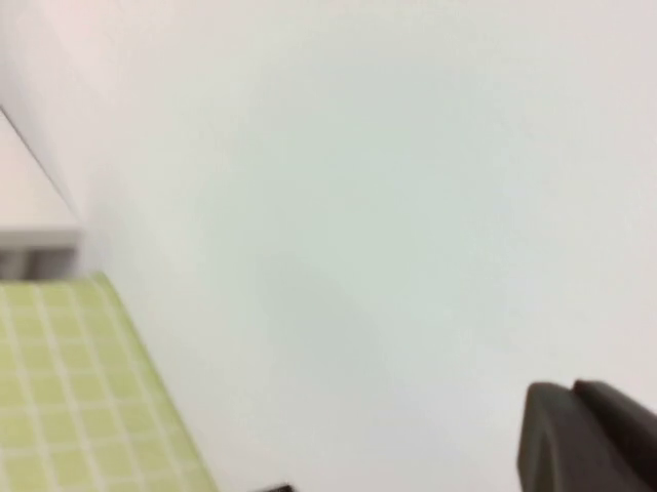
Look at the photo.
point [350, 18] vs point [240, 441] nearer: point [350, 18]
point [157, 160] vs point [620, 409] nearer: point [620, 409]
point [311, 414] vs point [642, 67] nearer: point [642, 67]
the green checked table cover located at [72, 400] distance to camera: 60.9 cm
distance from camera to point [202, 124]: 56.2 cm
